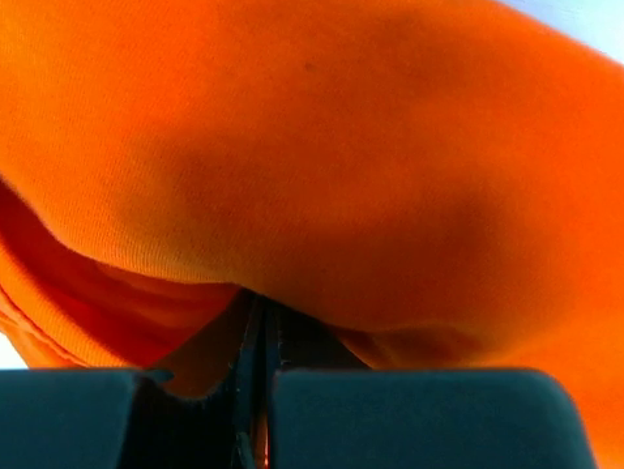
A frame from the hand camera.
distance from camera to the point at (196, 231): 9.6 centimeters
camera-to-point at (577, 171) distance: 9.0 centimeters
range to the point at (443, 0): 8.4 centimeters
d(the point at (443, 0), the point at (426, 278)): 4.8 centimeters
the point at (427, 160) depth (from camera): 9.0 centimeters
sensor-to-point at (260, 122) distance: 8.9 centimeters
